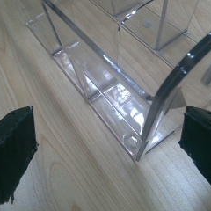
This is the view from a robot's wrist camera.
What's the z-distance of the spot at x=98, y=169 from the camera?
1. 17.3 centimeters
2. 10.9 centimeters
1.
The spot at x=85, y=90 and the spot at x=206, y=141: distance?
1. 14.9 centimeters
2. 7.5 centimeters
1.
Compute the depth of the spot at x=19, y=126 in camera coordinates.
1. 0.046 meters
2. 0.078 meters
2.
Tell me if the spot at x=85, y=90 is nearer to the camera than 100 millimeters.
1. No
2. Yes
1.
